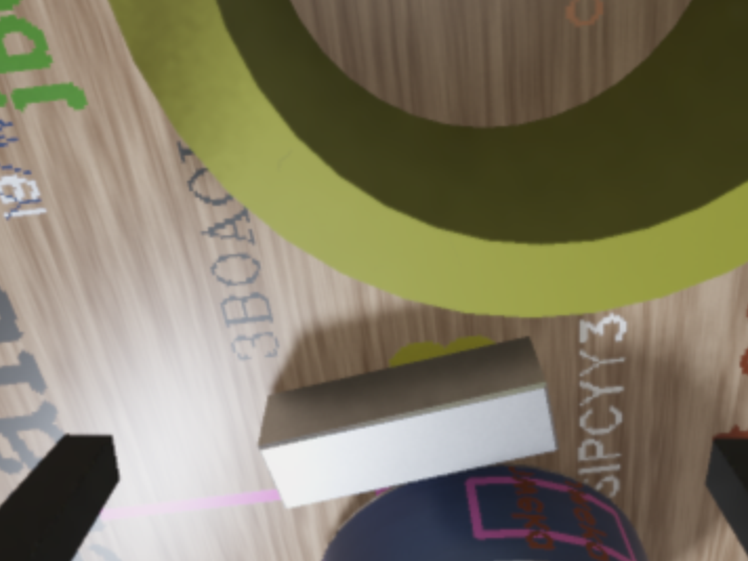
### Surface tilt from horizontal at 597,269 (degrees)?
0°

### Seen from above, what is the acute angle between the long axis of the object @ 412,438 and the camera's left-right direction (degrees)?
15°

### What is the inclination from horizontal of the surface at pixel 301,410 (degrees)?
90°

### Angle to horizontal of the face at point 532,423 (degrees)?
0°

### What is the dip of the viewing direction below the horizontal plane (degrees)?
60°

